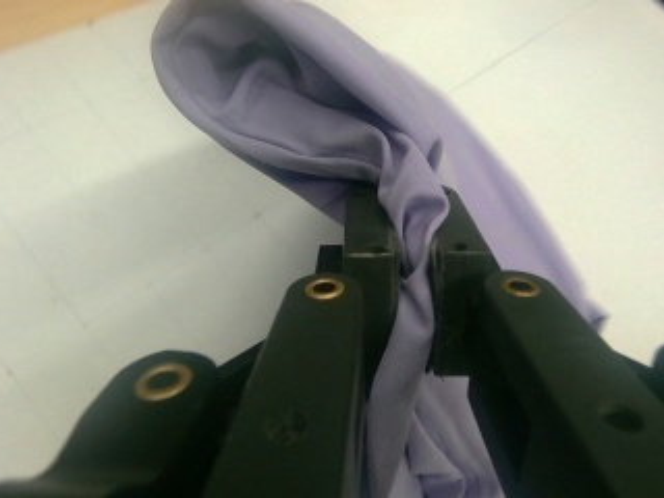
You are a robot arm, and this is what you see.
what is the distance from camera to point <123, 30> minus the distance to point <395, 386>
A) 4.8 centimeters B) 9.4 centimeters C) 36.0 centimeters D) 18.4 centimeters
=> D)
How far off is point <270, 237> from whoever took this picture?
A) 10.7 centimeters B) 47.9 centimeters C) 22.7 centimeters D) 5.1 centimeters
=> C)
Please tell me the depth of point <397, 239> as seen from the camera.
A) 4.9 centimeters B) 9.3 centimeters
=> B)
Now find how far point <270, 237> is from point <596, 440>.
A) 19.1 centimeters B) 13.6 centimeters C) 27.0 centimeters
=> A)
